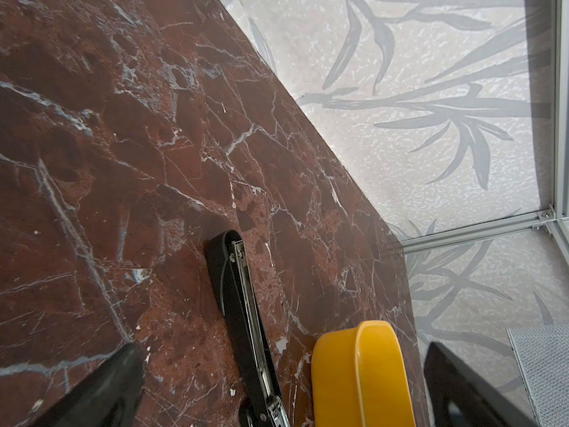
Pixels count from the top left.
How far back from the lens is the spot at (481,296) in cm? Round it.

It's 77 centimetres away.

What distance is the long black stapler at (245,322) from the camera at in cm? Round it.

Around 24 centimetres.

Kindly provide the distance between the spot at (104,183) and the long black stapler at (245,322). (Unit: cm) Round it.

It's about 15 centimetres.

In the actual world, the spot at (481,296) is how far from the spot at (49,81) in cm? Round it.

About 94 centimetres apart.

